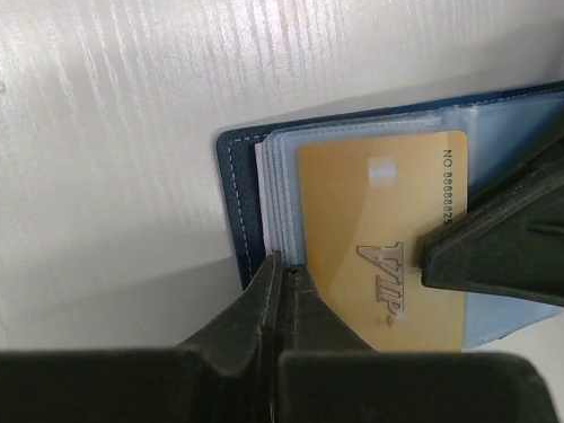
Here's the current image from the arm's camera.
Input: I want to know how far the spot at pixel (x=246, y=297) is from the camera. Give it in mm. Number only.
Output: 109
Input: I want to know how far the spot at pixel (x=454, y=79) is from the camera. Give it in mm. Number only.
Output: 167
Input: Tell me how far into the scene the spot at pixel (x=85, y=0) sits, measured from the camera. Give it in mm. Number only.
Output: 118
Input: Camera-to-spot at pixel (x=279, y=153) range? Give it in mm. Number only.
Output: 136
Input: What distance separates the spot at pixel (x=490, y=144) from the spot at pixel (x=323, y=270)? Give it in mm. Number only.
Output: 70
Input: Guess how far the spot at pixel (x=490, y=144) is from the lens. Give it in mm. Number only.
Output: 143
Input: How far away does the spot at pixel (x=323, y=270) sit from the point where this was shot? Give it in mm. Number only.
Output: 144
Input: What distance is the spot at pixel (x=67, y=344) from the camera at? Give it in mm. Number only.
Output: 134
